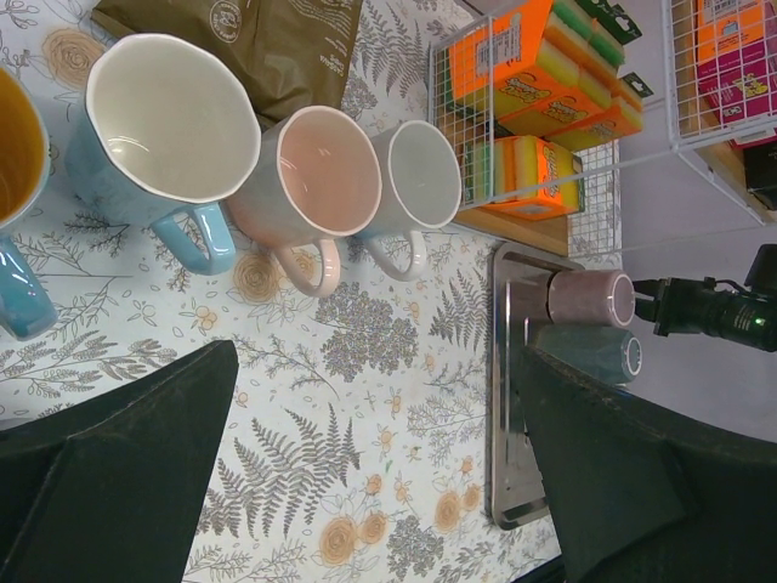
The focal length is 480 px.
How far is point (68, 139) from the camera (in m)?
0.29
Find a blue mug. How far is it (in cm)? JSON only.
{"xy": [165, 142], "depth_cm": 29.5}
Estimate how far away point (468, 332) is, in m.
0.55
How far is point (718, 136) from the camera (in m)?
0.32
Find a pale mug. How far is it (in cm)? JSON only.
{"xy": [311, 191], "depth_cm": 39.5}
